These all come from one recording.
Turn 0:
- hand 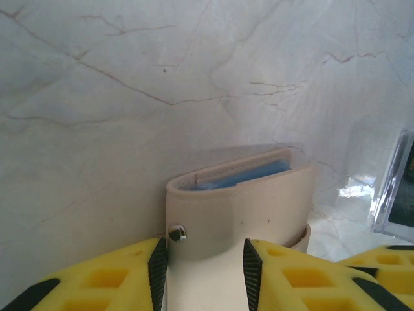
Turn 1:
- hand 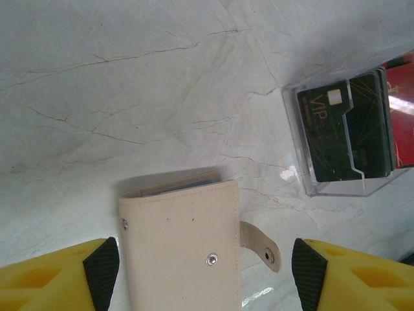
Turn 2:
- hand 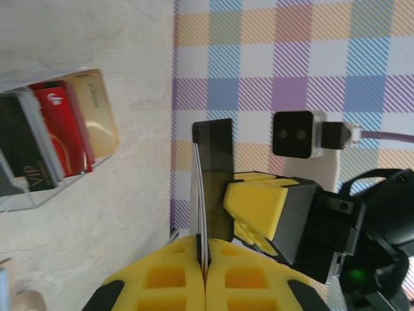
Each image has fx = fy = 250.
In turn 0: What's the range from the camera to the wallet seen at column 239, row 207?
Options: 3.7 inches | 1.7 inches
3.7 inches
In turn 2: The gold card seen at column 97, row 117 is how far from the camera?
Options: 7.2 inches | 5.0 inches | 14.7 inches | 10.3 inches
10.3 inches
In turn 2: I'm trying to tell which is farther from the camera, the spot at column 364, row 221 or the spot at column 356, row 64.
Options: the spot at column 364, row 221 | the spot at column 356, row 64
the spot at column 356, row 64
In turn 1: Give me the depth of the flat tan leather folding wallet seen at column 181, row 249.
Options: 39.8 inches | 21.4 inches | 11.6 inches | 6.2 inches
6.2 inches
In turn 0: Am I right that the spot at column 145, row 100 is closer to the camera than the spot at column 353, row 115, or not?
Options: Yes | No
Yes
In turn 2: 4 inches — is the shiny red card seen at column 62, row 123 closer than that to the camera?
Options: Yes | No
No
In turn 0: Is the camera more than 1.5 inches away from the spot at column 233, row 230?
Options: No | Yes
Yes
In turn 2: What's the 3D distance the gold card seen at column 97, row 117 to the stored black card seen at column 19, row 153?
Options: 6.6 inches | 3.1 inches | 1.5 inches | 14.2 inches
3.1 inches
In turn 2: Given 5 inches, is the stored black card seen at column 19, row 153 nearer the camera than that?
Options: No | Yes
No
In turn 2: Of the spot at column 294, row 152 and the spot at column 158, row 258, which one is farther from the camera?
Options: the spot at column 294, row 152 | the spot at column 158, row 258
the spot at column 294, row 152
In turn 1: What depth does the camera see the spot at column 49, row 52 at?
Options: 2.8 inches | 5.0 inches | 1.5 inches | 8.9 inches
5.0 inches
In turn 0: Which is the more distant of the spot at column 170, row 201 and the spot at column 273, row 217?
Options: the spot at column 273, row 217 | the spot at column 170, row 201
the spot at column 273, row 217
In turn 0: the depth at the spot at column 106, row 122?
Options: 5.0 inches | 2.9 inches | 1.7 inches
2.9 inches
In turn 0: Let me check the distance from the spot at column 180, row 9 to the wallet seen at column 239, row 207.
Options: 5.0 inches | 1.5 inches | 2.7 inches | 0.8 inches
2.7 inches
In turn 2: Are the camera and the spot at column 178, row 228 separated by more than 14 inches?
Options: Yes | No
Yes
